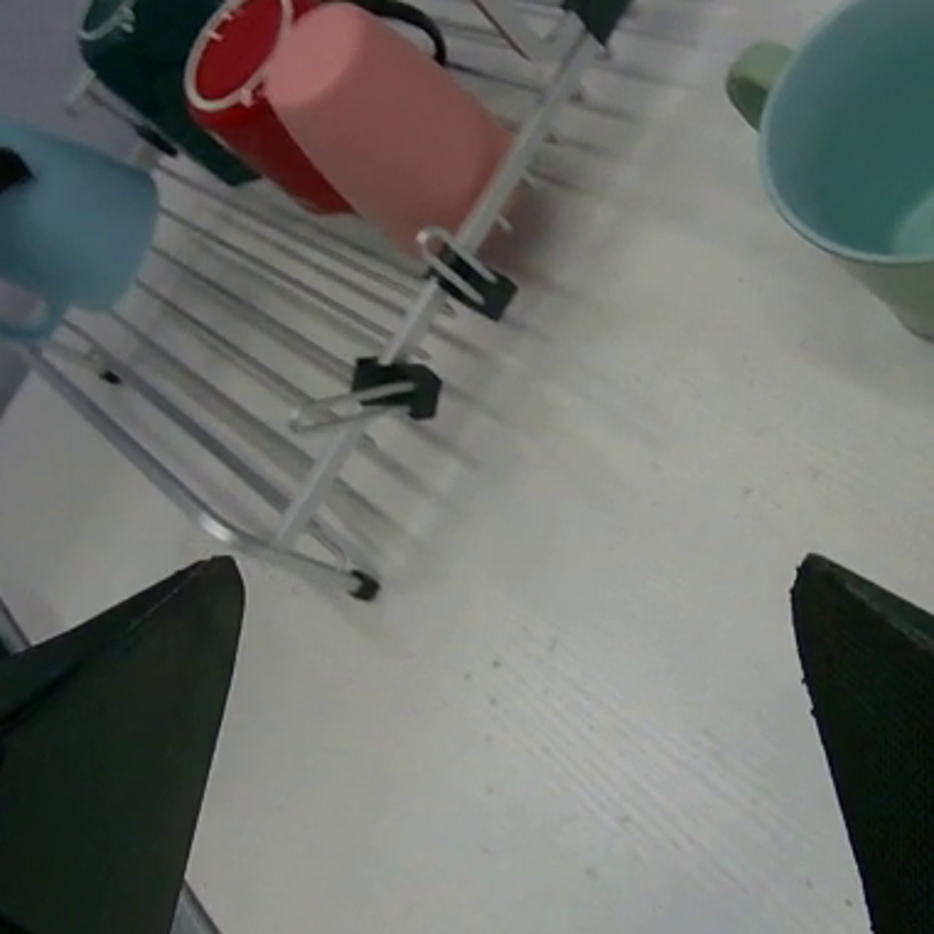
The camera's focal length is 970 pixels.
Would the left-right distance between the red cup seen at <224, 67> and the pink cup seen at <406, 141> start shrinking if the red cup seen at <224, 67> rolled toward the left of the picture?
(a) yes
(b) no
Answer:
b
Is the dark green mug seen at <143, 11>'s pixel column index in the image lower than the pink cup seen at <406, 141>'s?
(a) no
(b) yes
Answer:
b
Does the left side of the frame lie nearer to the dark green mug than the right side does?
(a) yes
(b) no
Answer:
a
